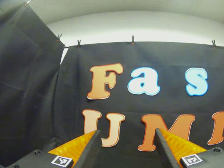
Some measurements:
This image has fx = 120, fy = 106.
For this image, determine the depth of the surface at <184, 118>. about 45.1 cm
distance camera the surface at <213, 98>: about 40.9 cm
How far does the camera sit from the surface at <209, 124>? about 39.0 cm
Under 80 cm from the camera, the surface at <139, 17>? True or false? false
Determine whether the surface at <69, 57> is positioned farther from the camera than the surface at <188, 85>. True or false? true
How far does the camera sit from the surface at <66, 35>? about 143.6 cm
